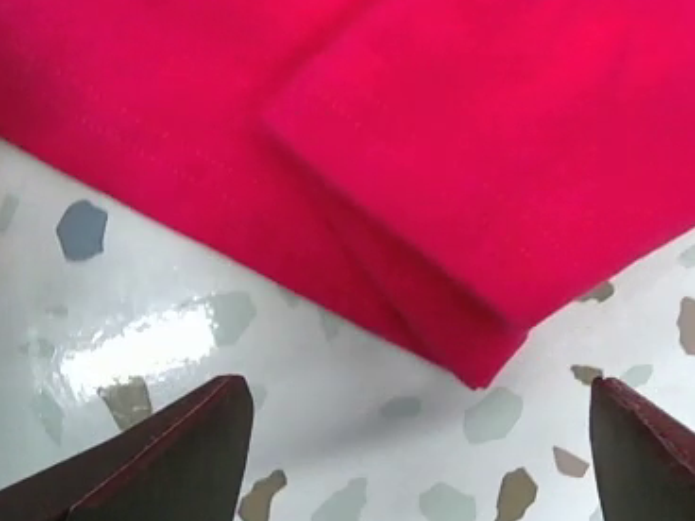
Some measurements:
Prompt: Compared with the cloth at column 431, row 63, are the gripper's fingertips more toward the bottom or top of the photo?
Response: bottom

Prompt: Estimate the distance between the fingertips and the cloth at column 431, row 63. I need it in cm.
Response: 8.6 centimetres

